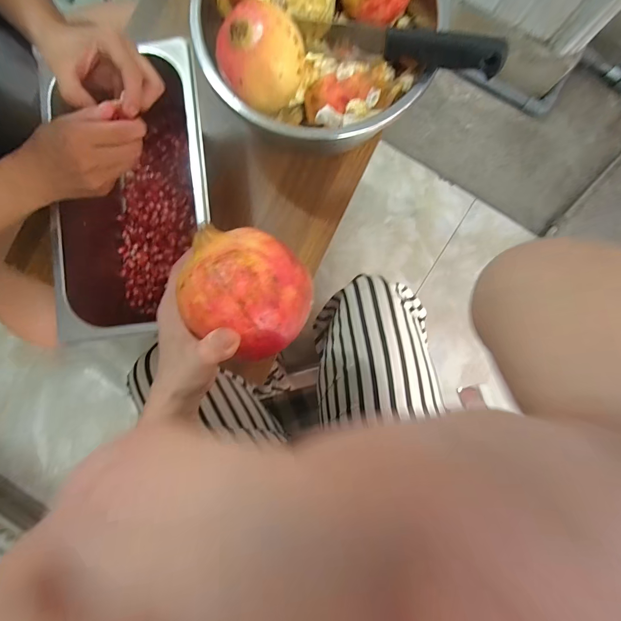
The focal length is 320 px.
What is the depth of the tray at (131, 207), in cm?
38.6
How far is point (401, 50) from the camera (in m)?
0.32
